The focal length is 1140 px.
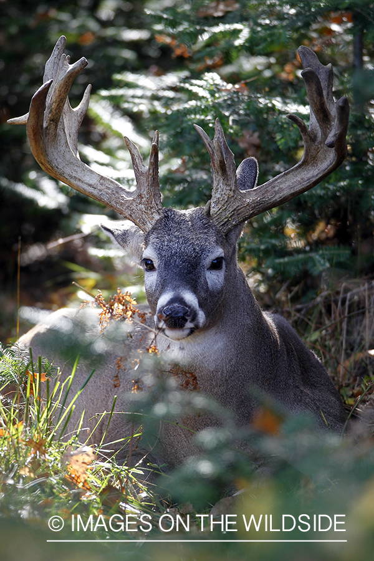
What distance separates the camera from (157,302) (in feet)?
22.9

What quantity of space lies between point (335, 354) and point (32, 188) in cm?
648

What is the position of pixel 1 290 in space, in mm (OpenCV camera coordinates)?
(-2766, 144, 16984)

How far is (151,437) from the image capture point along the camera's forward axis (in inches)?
231

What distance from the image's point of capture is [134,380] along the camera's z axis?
6562 mm

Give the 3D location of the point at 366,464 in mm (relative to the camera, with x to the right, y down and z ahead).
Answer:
(641, 659, 4074)

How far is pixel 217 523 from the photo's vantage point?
5523mm

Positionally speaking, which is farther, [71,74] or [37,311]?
[37,311]

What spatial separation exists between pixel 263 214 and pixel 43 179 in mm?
5733

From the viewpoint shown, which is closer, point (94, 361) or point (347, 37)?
point (94, 361)

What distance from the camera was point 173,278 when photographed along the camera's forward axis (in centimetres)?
674

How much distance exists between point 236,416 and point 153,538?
7.29 ft

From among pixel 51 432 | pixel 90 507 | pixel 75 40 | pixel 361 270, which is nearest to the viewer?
pixel 90 507

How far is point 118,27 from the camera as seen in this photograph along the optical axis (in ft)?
59.6

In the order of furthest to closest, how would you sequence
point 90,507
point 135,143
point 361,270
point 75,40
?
point 75,40 → point 135,143 → point 361,270 → point 90,507

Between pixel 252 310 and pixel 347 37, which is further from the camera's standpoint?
pixel 347 37

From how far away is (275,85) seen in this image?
1151 centimetres

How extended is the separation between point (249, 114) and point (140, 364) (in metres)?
4.15

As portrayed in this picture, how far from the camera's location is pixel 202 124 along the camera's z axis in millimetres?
9875

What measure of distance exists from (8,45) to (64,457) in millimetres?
13172

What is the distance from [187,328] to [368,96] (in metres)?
1.73

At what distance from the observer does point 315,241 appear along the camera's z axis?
11086mm

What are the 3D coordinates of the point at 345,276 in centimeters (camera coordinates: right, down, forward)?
(151, -4, 1086)
